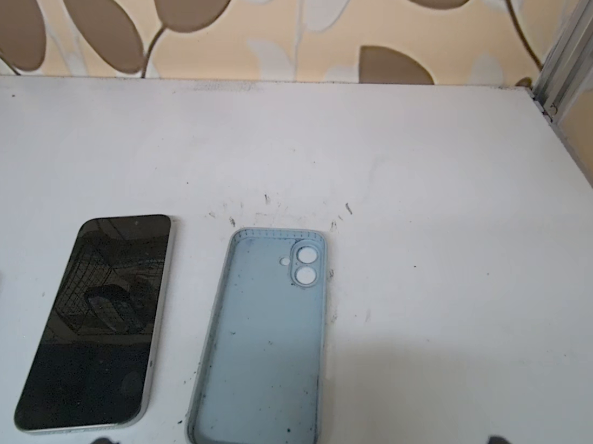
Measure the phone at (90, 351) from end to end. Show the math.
True size ≈ 14.3 cm
Edges: (77, 427), (114, 218)
Apparent size = √((114 − 77)² + (427 − 218)²) = 212 px
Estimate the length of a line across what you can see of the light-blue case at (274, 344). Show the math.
True size ≈ 7.4 cm
Edges: (206, 340), (322, 348)
Apparent size = √((322 − 206)² + (348 − 340)²) = 116 px
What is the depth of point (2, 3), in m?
0.411
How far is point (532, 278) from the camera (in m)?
0.271
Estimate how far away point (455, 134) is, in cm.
37.8
